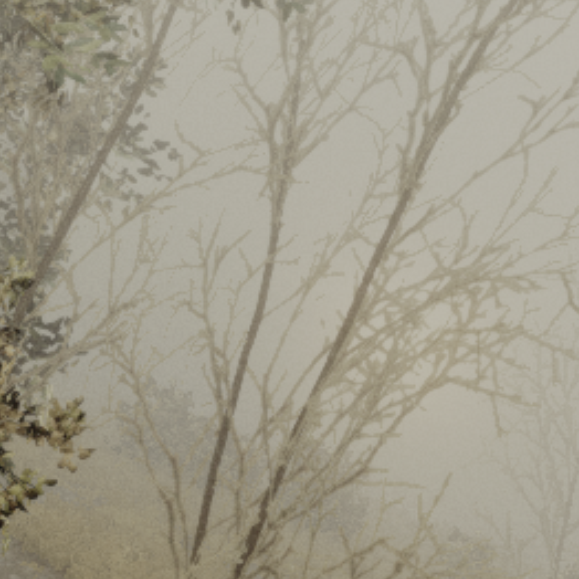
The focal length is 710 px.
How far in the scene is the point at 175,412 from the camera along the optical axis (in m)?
28.1

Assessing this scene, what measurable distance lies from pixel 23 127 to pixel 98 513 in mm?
9622

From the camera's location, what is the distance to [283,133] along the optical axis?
999 cm

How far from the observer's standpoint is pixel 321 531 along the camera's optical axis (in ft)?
91.9

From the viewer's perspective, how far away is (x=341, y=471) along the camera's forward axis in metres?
27.8

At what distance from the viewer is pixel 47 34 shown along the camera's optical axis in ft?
18.0

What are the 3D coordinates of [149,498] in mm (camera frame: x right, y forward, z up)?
(-4273, 21460, -6163)

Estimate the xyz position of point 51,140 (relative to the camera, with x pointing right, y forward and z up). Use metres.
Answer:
(-3.72, 10.73, 2.36)

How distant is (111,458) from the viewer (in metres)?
25.0

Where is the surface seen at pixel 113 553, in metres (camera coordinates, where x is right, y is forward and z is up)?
(-3.46, 13.96, -5.07)

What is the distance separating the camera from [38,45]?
5138 mm

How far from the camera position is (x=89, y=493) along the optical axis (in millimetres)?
20277
